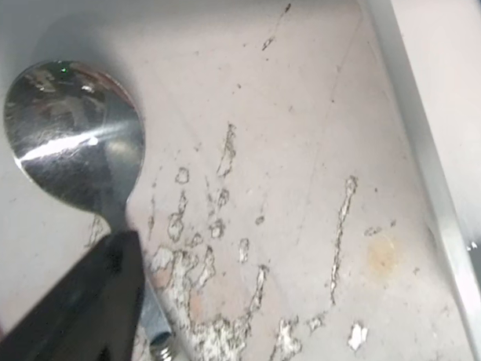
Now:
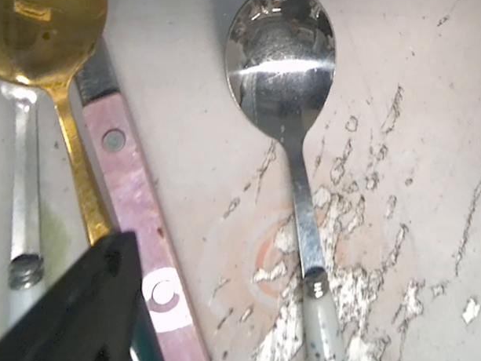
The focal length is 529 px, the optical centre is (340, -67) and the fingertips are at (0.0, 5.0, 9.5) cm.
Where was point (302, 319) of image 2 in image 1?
out of view
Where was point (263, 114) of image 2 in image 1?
[59, 196]
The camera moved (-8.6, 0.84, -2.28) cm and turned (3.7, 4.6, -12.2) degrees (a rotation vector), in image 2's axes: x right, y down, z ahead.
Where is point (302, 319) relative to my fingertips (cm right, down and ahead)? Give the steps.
Match in image 1: out of view, so can't triangulate
Estimated depth ≈ 18.1 cm
Right of the camera ≈ -1.3 cm
Down from the camera ≈ 12.3 cm
From the fingertips = (right, down, depth) − fingertips = (-1.3, 12.3, 18.1) − (0.0, 5.0, 9.5) = (-1.3, 7.3, 8.6) cm
Would closing now pinch that exact spot? no
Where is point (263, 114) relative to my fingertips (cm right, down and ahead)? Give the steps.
Match in image 1: (59, 196)
Lens distortion: small
Without the rotation = (59, 196) rotated by (-3.7, -4.6, 12.2) degrees = (-67, 178)
Disparity in x = -67 − 263 = -330 px
Pixels from centre = -67 − 340 = -407 px
Depth = (focal length × move right − pixels from centre × move ahead) / disparity = (529 × (-8.6) − (-407) × (-2.28)) / (-330) = (-4549.4 − 927.96) / (-330) = -5477.36 / (-330) = 16.6 cm
Right of the camera ≈ -2.4 cm
Down from the camera ≈ 5.3 cm
From the fingertips = (right, down, depth) − fingertips = (-2.4, 5.3, 16.6) − (0.0, 5.0, 9.5) = (-2.4, 0.3, 7.1) cm
Would closing now pinch that exact spot? no
